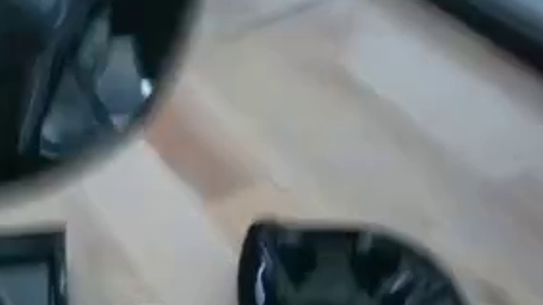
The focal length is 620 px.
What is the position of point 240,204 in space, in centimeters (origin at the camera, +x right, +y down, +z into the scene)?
(-1.5, 2.5, 29.8)

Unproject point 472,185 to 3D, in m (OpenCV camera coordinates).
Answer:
(0.095, 0.017, 0.328)

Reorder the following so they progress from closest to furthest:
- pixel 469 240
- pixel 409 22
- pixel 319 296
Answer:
pixel 319 296, pixel 469 240, pixel 409 22

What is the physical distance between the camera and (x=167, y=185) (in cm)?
30.0

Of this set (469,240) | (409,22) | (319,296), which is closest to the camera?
(319,296)

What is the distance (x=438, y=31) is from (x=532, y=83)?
2.58 inches

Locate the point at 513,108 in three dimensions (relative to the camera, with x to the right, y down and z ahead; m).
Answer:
(0.128, -0.022, 0.378)

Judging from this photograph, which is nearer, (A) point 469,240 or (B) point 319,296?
(B) point 319,296

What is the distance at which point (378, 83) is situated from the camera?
1.251 feet

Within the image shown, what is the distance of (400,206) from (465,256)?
37mm

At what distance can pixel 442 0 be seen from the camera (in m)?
0.445

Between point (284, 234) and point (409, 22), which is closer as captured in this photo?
point (284, 234)

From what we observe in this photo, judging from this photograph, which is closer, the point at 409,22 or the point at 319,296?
the point at 319,296

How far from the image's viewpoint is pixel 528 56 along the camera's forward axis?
1.342 ft

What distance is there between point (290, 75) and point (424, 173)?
0.318ft

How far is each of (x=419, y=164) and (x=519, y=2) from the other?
0.490ft

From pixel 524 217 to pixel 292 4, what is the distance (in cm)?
20.4

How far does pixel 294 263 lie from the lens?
0.824 ft

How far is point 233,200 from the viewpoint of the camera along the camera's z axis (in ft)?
0.980

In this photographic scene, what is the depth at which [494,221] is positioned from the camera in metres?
0.312

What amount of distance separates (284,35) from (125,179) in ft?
0.518

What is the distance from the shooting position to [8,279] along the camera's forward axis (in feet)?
0.789

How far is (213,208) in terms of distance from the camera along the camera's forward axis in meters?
0.294
